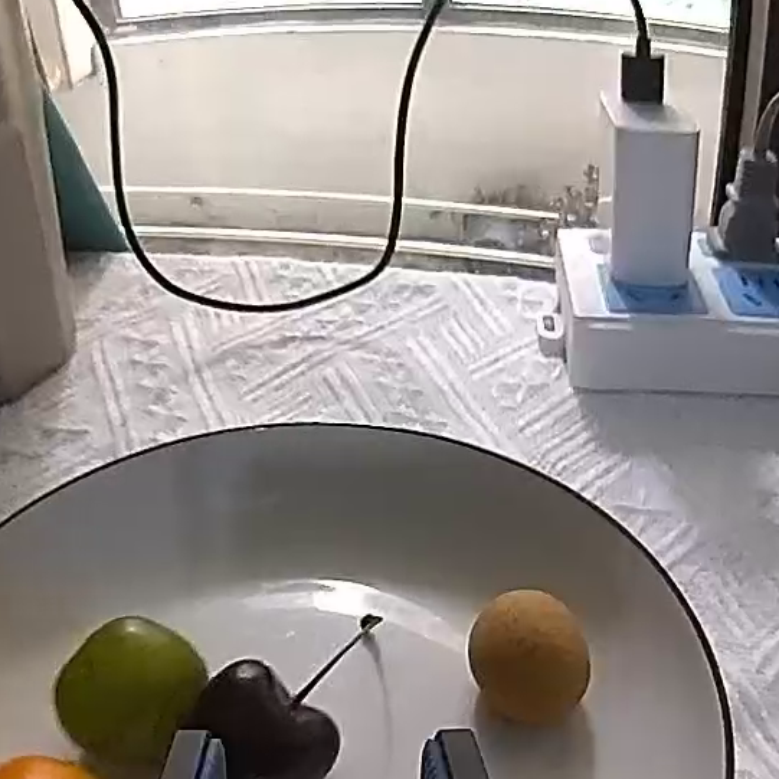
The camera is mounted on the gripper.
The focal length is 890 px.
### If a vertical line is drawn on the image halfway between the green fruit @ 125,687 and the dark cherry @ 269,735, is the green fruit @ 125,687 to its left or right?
Left.

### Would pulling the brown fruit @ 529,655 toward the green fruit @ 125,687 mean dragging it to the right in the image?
No.

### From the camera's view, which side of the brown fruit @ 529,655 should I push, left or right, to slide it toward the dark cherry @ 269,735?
Right.

